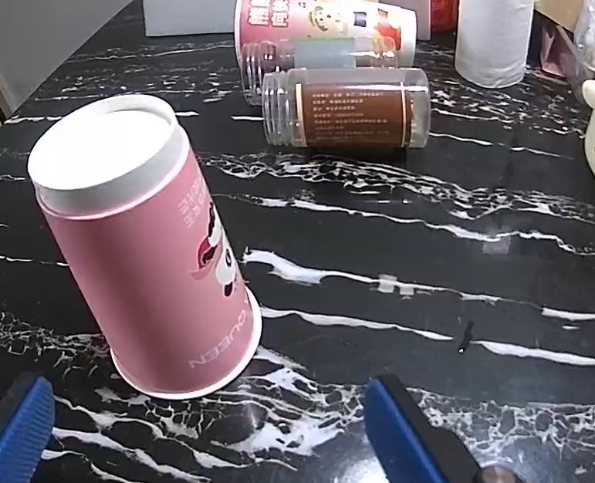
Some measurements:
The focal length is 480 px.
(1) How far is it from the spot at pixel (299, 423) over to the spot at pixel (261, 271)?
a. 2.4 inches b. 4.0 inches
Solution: b. 4.0 inches
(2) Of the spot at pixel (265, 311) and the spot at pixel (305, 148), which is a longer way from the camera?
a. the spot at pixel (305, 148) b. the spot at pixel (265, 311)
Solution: a. the spot at pixel (305, 148)
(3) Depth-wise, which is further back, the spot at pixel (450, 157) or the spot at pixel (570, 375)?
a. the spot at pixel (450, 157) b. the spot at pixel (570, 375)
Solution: a. the spot at pixel (450, 157)
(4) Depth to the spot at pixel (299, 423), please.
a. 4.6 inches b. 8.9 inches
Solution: b. 8.9 inches
